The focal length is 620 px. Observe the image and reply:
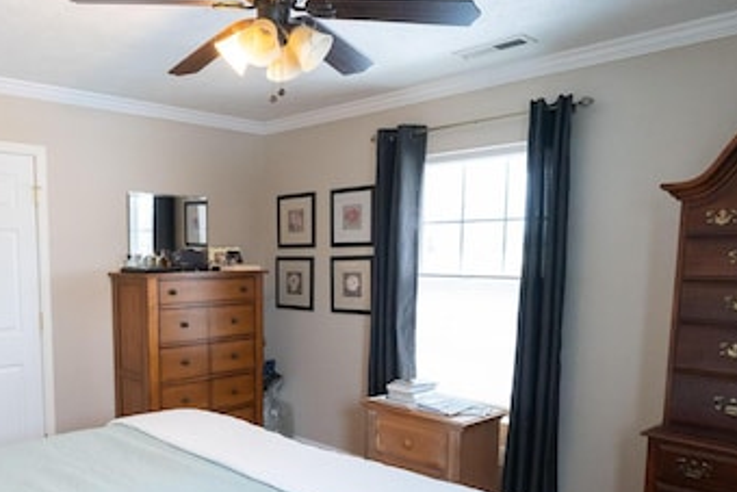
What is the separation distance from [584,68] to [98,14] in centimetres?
228

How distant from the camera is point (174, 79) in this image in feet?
11.4

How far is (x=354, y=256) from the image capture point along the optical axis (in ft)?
13.7

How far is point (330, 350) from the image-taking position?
4.27 meters

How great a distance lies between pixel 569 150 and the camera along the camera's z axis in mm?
3299

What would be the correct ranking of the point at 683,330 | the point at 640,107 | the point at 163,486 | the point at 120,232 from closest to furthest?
the point at 163,486 → the point at 683,330 → the point at 640,107 → the point at 120,232

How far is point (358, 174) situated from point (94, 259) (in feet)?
5.90

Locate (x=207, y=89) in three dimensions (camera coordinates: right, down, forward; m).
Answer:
(-0.99, -0.92, 3.72)

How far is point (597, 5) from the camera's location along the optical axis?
9.06 feet

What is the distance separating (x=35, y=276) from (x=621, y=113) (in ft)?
10.5

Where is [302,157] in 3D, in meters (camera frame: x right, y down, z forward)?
(-0.50, -0.62, 4.51)

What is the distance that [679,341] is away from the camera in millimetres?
2653

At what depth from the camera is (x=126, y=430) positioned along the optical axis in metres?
2.29

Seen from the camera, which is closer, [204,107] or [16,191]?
[16,191]

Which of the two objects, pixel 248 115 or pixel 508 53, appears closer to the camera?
pixel 508 53

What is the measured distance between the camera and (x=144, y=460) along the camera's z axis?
195 centimetres

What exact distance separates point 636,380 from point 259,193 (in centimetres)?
283

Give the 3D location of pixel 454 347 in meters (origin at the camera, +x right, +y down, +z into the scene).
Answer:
(0.49, 0.63, 3.79)

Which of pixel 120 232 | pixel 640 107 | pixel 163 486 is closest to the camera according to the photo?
pixel 163 486

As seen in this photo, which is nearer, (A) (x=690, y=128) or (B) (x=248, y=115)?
(A) (x=690, y=128)

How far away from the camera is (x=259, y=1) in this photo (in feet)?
6.35

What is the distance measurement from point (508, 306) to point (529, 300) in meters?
0.28

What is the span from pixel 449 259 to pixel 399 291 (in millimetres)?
349
